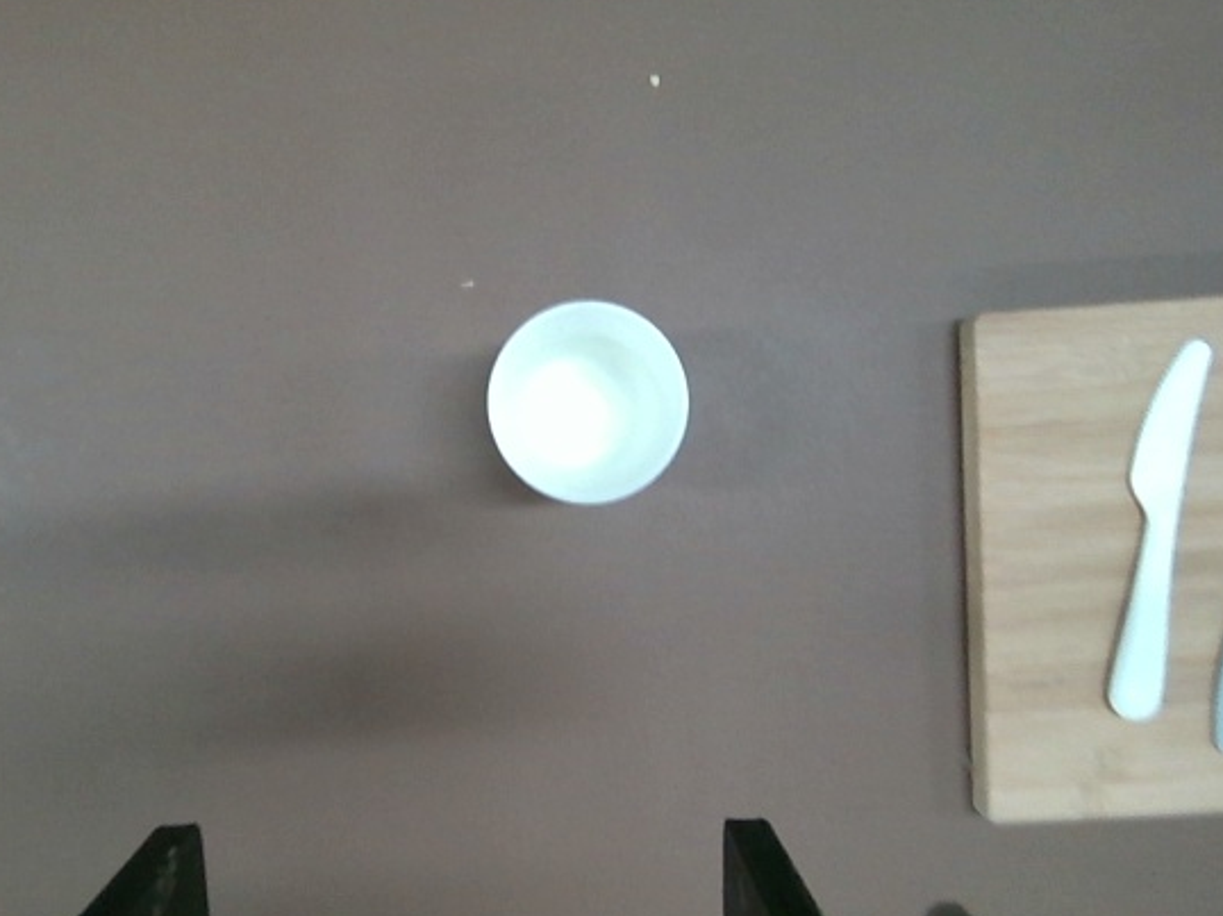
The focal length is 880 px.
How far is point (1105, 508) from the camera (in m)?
0.398
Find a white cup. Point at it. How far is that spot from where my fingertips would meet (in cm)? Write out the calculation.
Where the fingertips would meet: pixel (463, 835), depth ≈ 16.4 cm
White cup: pixel (589, 385), depth ≈ 40.2 cm
Forward = object depth − fingertip depth = 40.2 − 16.4 = 23.8 cm
Right of the fingertips ≈ 4.2 cm
Down from the fingertips ≈ -11.9 cm
Total distance = √(forward² + right² + down²) = √(23.8² + 4.2² + (-11.9)²) = 26.9 cm
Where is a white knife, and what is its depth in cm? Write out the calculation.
Position in the image: (1165, 442)
Opposite edges: (1127, 719), (1180, 347)
Size in the image = √((1180 − 1127)² + (719 − 347)²) = 376 px
Physical size ≈ 17.0 cm
Distance from the camera = focal length × physical size ÷ size in the image = 880 × 17.0 ÷ 376 = 39.8 cm
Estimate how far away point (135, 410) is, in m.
0.419
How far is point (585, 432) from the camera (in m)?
0.406
